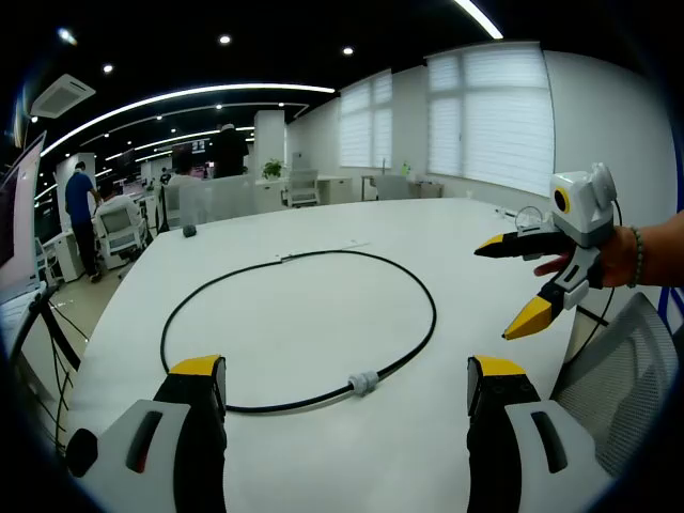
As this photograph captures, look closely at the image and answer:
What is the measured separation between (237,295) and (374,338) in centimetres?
27.0

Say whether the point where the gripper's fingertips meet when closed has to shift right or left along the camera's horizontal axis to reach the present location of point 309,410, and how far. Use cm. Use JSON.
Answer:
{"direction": "left", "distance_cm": 4.2}

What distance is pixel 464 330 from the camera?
31.0cm

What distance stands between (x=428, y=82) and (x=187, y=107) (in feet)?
15.977

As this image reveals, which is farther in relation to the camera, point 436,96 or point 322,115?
point 322,115

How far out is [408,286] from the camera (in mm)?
439

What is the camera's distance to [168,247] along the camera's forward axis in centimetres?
64.4

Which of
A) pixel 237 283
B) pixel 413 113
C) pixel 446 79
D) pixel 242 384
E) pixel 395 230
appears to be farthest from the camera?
pixel 413 113

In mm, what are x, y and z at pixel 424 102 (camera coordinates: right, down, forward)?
(1059, -2095, 2355)

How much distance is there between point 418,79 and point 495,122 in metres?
1.347

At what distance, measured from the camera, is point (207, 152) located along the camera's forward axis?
2.588 m

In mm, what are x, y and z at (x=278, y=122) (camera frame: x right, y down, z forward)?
(-1743, -3547, 4922)

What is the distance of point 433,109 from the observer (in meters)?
2.285

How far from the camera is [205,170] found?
272.7 centimetres

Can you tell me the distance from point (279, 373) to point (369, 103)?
4.196 meters

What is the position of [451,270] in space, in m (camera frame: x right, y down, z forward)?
(0.256, 0.029, 0.504)

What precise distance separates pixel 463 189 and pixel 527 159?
89.1 cm

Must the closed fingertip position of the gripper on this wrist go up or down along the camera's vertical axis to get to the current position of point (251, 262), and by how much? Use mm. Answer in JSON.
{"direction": "up", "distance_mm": 50}

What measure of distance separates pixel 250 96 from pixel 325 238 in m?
5.319

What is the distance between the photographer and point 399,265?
1.717 ft

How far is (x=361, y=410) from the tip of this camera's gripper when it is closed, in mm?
134

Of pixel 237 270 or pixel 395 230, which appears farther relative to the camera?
pixel 395 230

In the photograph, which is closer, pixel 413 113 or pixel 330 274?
pixel 330 274

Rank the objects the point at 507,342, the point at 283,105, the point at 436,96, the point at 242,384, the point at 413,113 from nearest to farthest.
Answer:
1. the point at 242,384
2. the point at 507,342
3. the point at 436,96
4. the point at 413,113
5. the point at 283,105

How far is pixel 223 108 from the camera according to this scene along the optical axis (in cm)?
410.7

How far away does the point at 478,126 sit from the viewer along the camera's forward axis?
1.870 metres

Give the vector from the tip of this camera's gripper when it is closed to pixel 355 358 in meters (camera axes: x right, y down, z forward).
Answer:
(0.009, 0.070, 0.157)
